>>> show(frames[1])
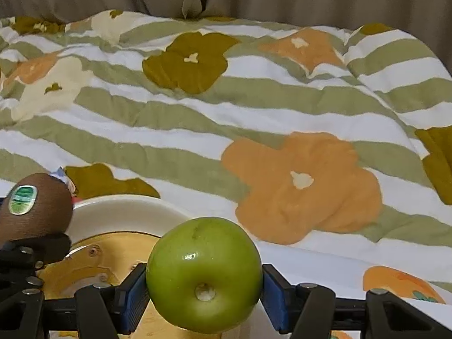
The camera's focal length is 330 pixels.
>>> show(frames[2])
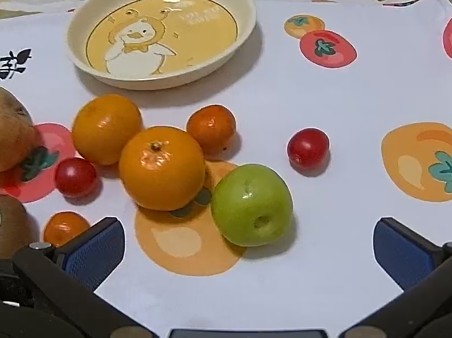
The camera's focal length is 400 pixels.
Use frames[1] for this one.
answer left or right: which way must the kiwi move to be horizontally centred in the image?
right
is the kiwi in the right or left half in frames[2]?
left
